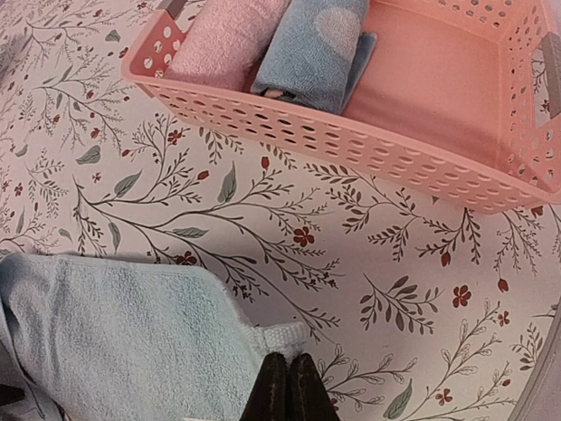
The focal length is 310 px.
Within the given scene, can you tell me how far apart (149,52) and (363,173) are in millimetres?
179

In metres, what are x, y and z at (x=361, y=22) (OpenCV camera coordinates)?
(0.063, -0.147, 0.205)

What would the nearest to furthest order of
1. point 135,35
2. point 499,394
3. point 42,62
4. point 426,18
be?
1. point 499,394
2. point 426,18
3. point 135,35
4. point 42,62

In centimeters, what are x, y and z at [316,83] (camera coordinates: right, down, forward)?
(2.3, -8.2, 18.8)

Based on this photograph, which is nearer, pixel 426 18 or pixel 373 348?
pixel 373 348

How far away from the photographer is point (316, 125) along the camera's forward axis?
0.17 m

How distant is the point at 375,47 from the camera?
9.45 inches

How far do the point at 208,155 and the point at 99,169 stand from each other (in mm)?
112

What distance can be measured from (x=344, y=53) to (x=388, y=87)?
2.27 inches

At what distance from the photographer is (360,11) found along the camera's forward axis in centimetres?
20.1

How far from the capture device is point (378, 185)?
0.22 metres

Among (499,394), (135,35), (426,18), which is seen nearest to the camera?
(499,394)

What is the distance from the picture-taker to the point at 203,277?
8.29 inches

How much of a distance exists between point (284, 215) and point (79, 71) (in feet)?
1.00

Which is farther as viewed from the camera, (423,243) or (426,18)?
(426,18)

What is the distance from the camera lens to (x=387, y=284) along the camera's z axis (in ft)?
0.67

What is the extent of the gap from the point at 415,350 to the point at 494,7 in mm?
308

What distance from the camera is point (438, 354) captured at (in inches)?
7.41

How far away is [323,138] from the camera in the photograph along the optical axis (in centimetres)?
18.3

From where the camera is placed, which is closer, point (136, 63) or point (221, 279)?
point (136, 63)

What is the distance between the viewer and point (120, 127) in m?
0.26

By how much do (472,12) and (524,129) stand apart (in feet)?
0.45

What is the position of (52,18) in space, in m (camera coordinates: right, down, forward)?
(-0.371, -0.308, 0.335)
